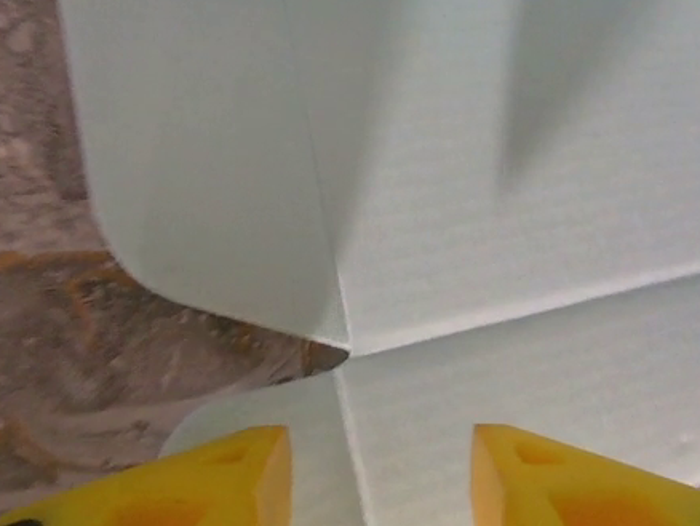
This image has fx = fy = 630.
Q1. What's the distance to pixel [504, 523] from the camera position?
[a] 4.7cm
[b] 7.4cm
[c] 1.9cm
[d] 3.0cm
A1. b

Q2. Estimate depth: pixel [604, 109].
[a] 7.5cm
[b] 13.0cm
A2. b

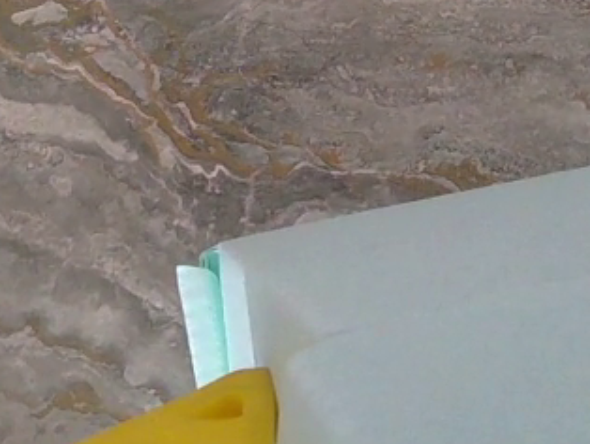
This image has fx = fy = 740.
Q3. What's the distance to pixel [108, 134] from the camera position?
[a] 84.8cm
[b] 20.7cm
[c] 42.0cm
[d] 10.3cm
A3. b

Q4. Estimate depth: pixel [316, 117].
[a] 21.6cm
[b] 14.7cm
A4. a

